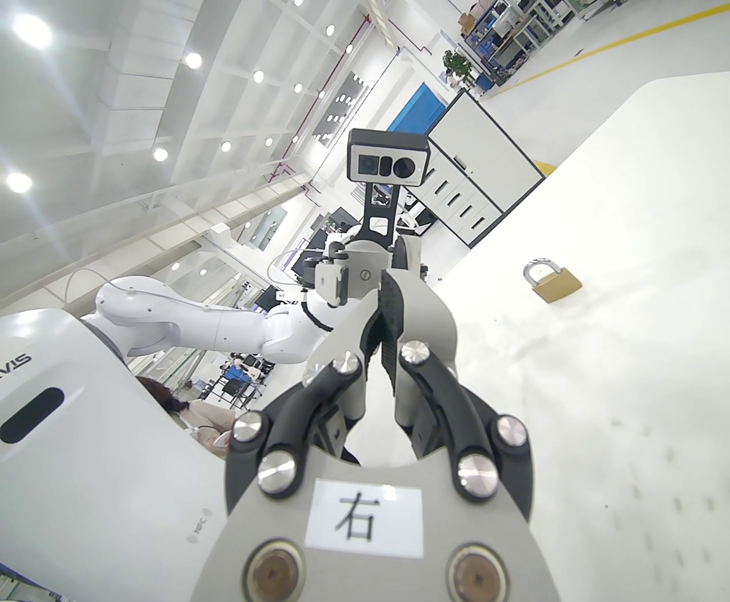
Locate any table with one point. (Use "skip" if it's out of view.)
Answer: (628, 239)
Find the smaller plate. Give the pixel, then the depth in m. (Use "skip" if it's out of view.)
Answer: skip
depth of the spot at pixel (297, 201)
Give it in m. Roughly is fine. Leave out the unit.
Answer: 5.9
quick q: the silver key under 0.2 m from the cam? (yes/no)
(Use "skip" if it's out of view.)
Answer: skip
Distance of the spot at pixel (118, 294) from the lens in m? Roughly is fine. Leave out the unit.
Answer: 0.4
